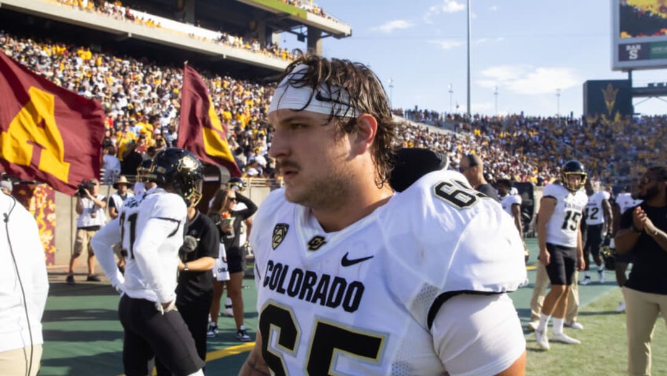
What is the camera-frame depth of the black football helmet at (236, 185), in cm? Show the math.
Edges: (227, 184), (246, 184)
Real size across the line of sight ≈ 25.7 cm
Apparent size = 246 - 227 = 19 px
Focal length ≈ 530 px
Depth = focal length × real size / apparent size = 530 × 25.7 / 19 = 716.9 cm
